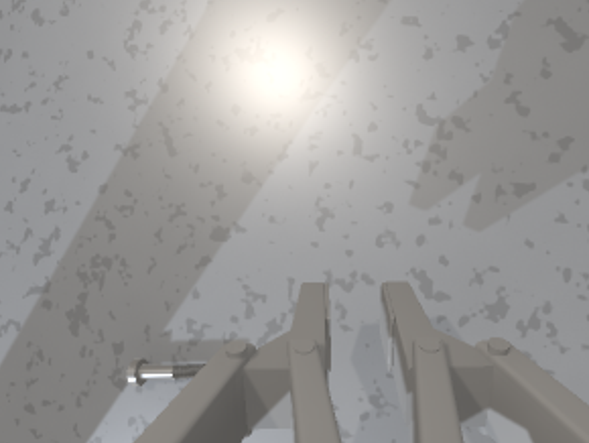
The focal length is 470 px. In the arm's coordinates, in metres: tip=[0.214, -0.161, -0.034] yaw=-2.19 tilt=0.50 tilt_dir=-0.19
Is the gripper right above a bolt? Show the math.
Bolt: pixel (147, 370)
Spot straight below the gripper: (366, 297)
Offset right in the image ≈ -0.080 m
Offset up in the image ≈ -0.026 m
Image right, in the arm's axes = (cos(yaw), sin(yaw)) = (cos(-2.19), sin(-2.19)) = (-0.580, -0.814)
Image up, in the arm's axes = (-sin(yaw), cos(yaw)) = (0.814, -0.580)
Move = offset right * image right + offset up * image up = -0.080 * (-0.580, -0.814) + (-0.026) * (0.814, -0.580) = (0.025, 0.080) m
New position = tip + move = (0.214, -0.161) + (0.025, 0.080) = (0.239, -0.081) m
Length of the move = sqrt(0.025^2 + 0.080^2) = 0.084 m
Lined up (within 0.02 m)? 0.084 >= 0.02, so no
